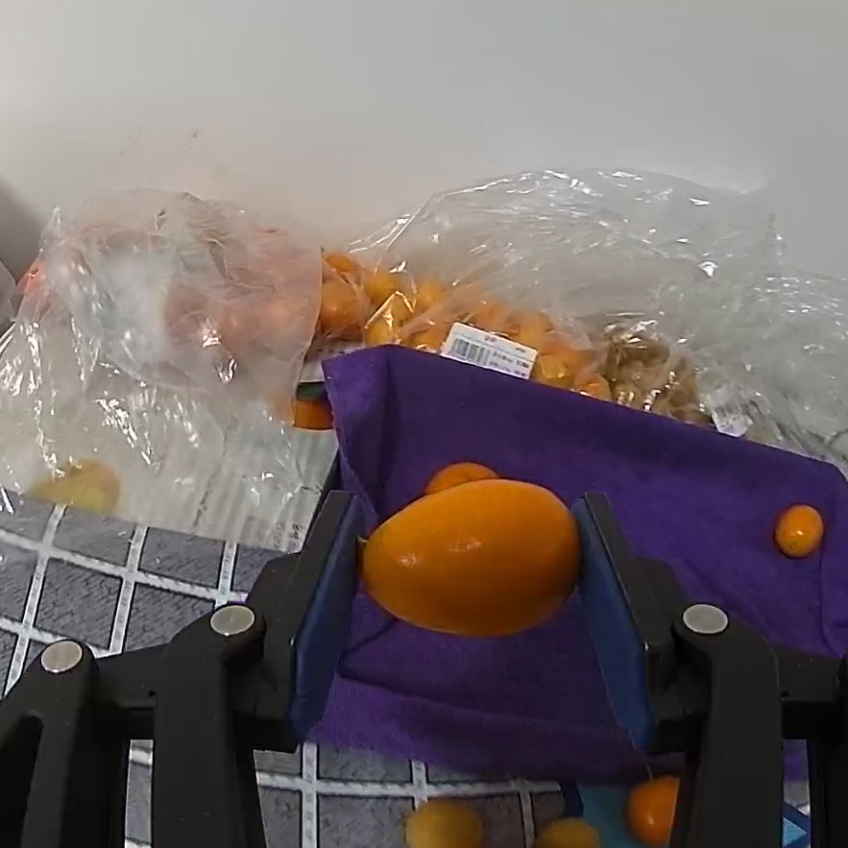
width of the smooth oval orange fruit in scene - 3.7 cm
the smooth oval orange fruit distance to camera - 9.7 cm
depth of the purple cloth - 34.0 cm
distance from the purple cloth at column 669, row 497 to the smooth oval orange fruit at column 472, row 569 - 27.7 cm
